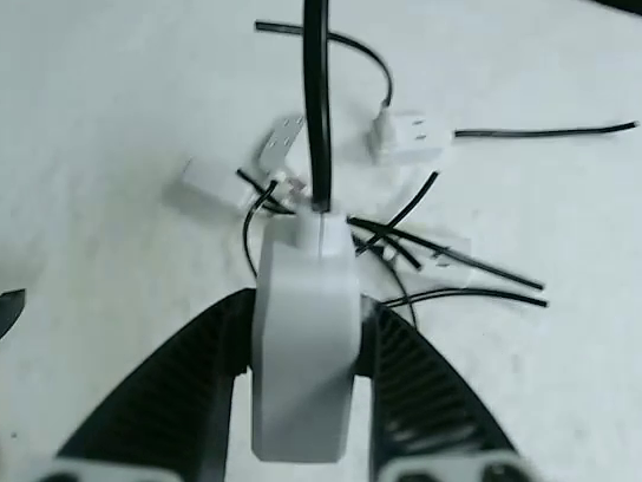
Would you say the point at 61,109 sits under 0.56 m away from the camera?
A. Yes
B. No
A.
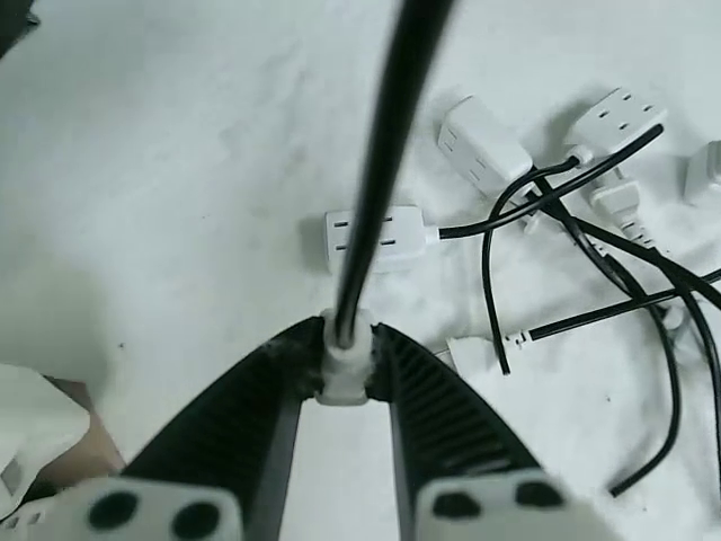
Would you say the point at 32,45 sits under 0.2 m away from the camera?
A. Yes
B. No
B.
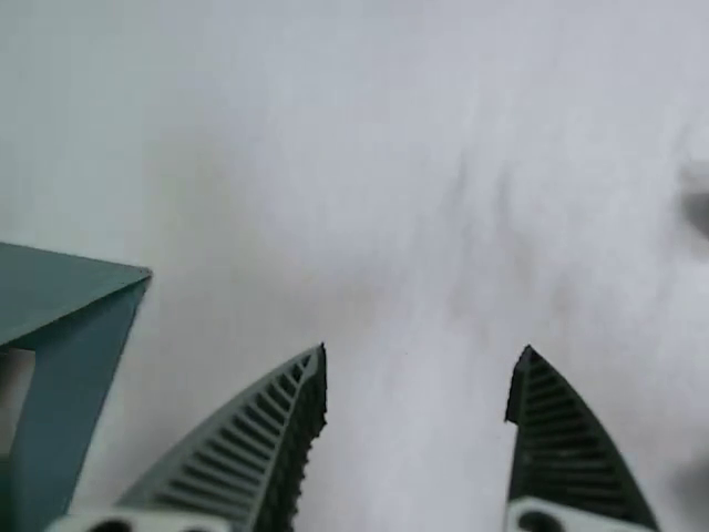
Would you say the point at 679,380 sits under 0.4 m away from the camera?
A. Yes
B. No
A.
